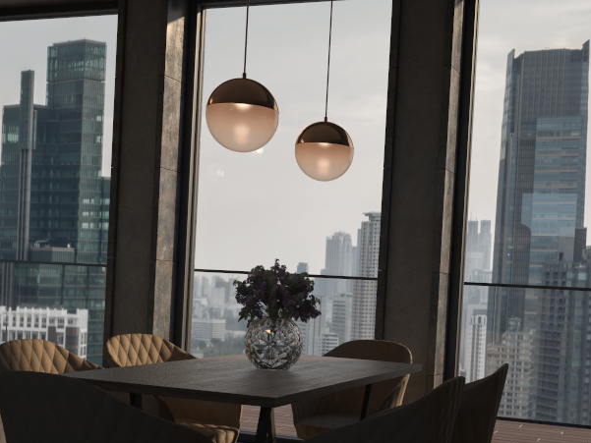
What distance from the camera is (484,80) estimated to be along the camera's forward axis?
17.3 ft

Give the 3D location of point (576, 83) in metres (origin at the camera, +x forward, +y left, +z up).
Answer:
(5.05, -1.64, 0.81)

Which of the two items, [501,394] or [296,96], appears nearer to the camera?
[501,394]

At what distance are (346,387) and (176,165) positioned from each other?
3379 mm

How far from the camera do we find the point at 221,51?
19.8ft

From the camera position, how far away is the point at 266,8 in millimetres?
5935

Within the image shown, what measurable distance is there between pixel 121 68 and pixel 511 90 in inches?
101

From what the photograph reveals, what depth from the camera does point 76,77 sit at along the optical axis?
6.53 m

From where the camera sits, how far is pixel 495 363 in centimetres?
508

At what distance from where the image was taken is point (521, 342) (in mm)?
5029

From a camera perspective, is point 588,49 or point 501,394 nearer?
point 501,394

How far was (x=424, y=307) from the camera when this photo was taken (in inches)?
198

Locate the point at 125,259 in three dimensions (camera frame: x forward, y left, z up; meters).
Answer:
(5.91, 1.12, -0.26)

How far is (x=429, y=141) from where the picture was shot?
5107 millimetres

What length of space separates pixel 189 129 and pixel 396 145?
158 centimetres

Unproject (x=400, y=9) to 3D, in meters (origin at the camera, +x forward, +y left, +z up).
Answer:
(5.24, -0.63, 1.24)

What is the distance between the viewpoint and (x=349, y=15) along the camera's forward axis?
5.69m

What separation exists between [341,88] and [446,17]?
869 mm

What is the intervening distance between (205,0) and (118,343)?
308 cm

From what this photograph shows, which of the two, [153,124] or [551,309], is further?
[153,124]

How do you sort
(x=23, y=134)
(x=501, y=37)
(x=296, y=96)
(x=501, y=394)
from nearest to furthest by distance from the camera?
(x=501, y=394)
(x=501, y=37)
(x=296, y=96)
(x=23, y=134)

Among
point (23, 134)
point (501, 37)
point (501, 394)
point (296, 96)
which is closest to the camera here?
point (501, 394)

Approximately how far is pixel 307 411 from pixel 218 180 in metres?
2.31
